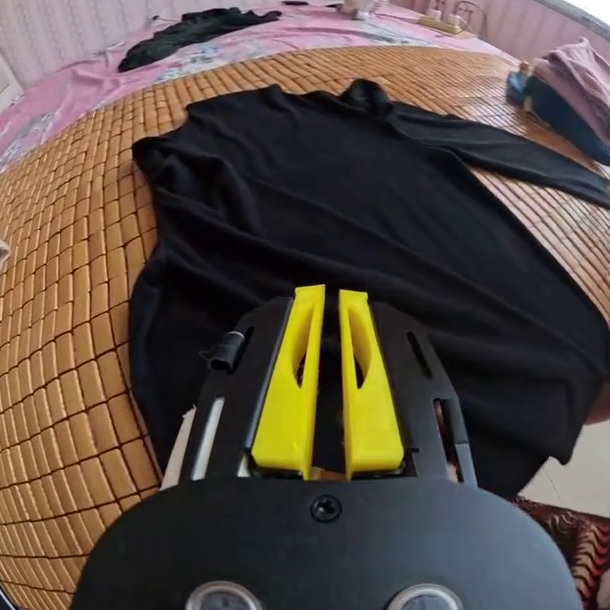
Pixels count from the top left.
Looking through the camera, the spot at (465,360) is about 0.223 m away.
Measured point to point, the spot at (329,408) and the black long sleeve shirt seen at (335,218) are 0.190 m apart.
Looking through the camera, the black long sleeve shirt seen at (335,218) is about 0.290 m away.
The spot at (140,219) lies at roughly 0.304 m from the camera.
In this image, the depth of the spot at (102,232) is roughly 0.300 m.
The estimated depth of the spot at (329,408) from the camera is 0.213 m.
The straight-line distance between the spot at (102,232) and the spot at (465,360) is 0.430 m.
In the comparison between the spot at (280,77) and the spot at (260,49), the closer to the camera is the spot at (280,77).
